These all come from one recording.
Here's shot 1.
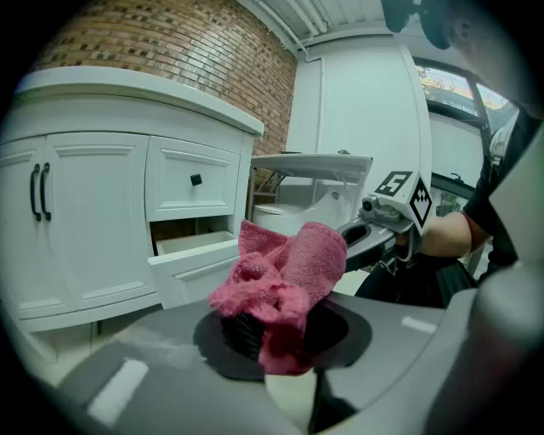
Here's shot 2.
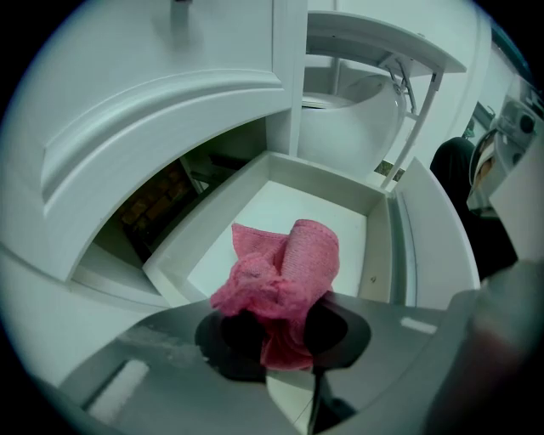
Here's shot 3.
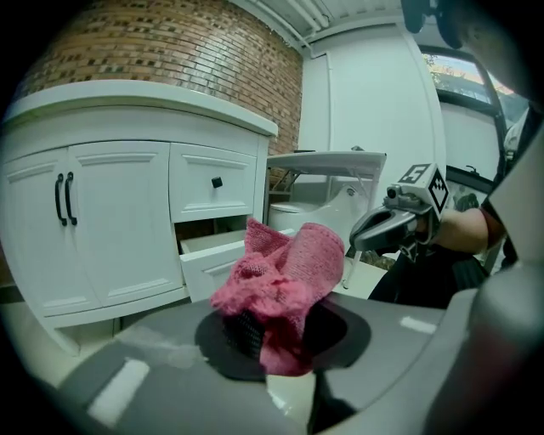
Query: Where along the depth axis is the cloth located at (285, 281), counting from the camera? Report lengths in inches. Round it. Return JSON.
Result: {"answer_in": 3}
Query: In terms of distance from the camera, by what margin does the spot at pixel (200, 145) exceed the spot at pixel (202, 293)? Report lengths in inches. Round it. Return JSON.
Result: {"answer_in": 4}
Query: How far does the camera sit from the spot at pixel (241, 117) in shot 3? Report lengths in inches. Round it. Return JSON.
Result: {"answer_in": 13}
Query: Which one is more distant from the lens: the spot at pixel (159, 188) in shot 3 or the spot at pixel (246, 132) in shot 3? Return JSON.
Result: {"answer": "spot at pixel (246, 132) in shot 3"}
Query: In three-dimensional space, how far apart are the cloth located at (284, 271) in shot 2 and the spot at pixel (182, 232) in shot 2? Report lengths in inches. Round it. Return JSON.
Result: {"answer_in": 5}
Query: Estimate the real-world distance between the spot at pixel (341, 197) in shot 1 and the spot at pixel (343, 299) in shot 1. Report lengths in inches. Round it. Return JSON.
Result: {"answer_in": 28}
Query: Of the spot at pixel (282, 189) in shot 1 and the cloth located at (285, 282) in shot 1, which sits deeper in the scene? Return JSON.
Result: {"answer": "spot at pixel (282, 189) in shot 1"}
